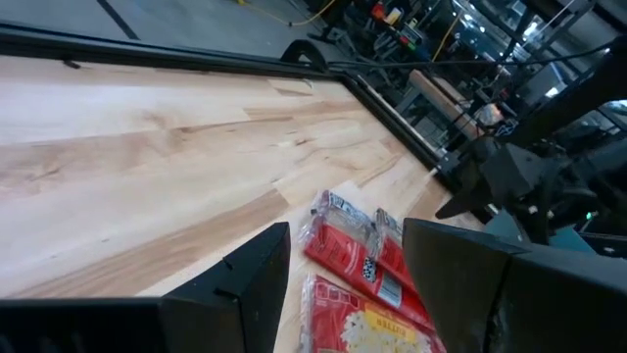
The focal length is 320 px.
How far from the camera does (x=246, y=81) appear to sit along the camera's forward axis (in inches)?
18.95

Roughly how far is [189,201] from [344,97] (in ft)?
1.715

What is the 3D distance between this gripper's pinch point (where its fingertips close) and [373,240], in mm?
259

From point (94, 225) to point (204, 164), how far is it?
11.8cm

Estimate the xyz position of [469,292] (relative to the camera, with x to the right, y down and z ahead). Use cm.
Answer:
(3.2, 2.4, 6.7)

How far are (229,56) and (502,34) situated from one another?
3680mm

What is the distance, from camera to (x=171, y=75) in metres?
0.377

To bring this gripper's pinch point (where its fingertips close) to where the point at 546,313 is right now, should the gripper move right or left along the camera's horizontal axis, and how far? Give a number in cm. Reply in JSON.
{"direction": "right", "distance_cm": 2.4}

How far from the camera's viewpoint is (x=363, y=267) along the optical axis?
0.328m

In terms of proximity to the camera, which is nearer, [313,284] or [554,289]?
[554,289]

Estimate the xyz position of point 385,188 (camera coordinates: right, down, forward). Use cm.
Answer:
(11.3, 1.4, 52.3)

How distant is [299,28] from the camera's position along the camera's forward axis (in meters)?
3.483

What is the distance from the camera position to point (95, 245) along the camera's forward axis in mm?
201

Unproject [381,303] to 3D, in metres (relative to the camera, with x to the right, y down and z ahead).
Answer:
(0.065, 0.122, 0.315)

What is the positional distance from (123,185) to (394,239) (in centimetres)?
28.1

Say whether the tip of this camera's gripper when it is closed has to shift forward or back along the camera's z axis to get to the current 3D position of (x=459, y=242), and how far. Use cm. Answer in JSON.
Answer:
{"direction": "back", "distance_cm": 3.4}

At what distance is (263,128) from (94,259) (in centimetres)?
26.2

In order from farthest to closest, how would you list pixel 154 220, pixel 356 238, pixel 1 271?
1. pixel 356 238
2. pixel 154 220
3. pixel 1 271

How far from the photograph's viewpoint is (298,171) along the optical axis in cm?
40.1

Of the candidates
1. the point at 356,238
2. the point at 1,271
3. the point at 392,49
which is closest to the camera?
the point at 1,271

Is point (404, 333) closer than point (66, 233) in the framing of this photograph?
No

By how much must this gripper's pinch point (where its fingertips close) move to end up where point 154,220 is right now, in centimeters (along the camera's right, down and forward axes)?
(-13.2, 1.1, 12.8)

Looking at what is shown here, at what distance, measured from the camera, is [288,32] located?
3.346 m

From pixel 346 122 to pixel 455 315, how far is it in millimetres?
568

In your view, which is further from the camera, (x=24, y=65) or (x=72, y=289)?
(x=24, y=65)

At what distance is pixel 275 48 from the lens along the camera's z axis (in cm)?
281.3

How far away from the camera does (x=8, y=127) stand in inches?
8.66
